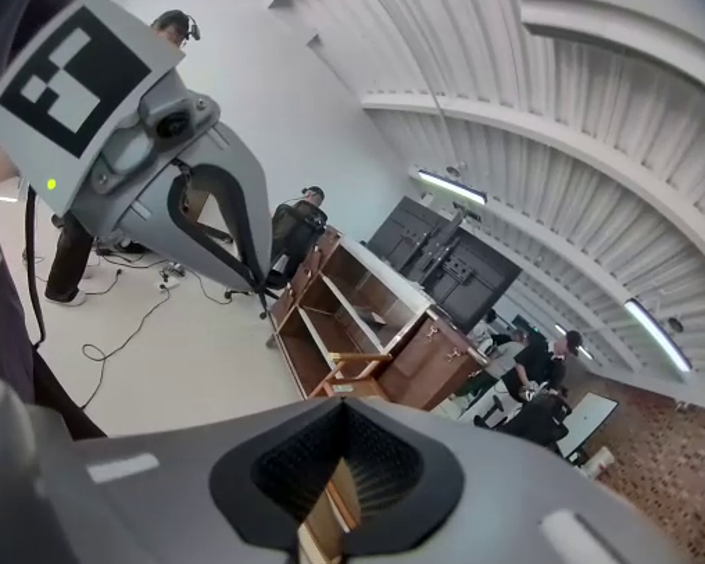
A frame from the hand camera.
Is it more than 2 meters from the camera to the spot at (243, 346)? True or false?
False
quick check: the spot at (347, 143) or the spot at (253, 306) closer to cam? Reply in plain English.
The closer one is the spot at (253, 306).
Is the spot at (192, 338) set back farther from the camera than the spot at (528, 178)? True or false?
False
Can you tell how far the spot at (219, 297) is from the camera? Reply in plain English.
Maybe 1.6 meters.
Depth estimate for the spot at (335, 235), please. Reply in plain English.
It's about 1.4 meters away.
